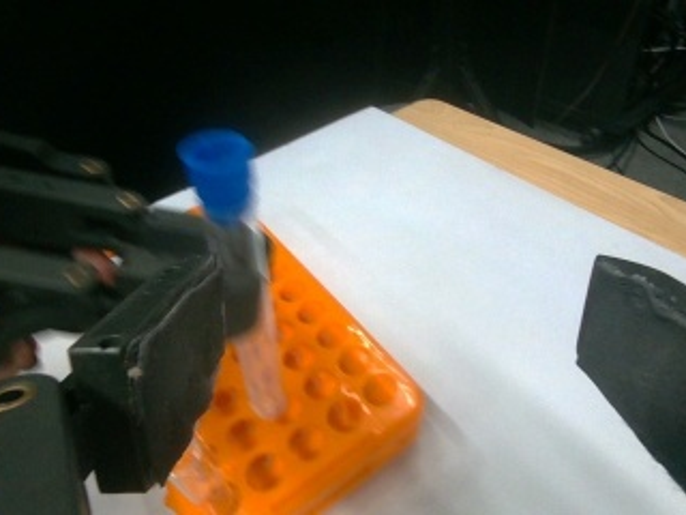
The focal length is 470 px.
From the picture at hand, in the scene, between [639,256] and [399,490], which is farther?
[639,256]

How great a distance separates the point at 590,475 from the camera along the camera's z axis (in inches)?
9.46

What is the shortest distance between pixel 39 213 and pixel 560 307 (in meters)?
0.306

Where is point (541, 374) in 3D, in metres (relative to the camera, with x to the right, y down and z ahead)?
(0.124, 0.073, 0.286)

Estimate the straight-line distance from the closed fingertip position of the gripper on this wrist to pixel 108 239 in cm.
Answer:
10.0

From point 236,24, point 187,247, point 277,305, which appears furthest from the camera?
point 236,24

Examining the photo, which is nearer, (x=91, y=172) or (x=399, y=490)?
(x=91, y=172)

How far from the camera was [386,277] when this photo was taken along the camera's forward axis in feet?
1.193

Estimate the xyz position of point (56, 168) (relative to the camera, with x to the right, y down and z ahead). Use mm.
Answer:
(-95, -30, 157)

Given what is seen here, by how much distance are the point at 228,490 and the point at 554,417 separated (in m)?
0.183

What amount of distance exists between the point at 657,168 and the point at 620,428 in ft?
4.964

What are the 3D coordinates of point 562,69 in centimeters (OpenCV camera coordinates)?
(65.6, -55.9, 136.3)

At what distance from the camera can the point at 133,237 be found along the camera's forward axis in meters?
0.151

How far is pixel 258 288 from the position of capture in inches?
5.64

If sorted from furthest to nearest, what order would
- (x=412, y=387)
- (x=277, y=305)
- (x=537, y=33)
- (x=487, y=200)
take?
(x=537, y=33) > (x=487, y=200) > (x=277, y=305) > (x=412, y=387)

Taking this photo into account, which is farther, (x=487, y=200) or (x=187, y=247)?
(x=487, y=200)

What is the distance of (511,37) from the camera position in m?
1.387

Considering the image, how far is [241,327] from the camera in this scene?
0.487 ft

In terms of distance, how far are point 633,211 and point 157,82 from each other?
862mm

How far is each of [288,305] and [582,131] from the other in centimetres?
150.0

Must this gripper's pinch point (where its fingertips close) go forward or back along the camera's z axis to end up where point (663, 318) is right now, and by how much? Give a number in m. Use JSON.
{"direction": "back", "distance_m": 0.042}

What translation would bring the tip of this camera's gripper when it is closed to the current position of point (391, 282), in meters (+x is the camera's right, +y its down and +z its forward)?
(0.026, 0.013, 0.247)

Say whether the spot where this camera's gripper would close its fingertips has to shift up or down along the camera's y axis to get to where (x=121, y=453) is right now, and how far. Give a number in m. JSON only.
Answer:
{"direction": "down", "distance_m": 0.021}

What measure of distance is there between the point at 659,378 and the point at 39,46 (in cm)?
91.7

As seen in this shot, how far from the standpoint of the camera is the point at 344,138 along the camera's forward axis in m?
0.531

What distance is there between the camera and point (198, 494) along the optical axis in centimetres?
20.5

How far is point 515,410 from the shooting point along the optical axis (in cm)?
27.1
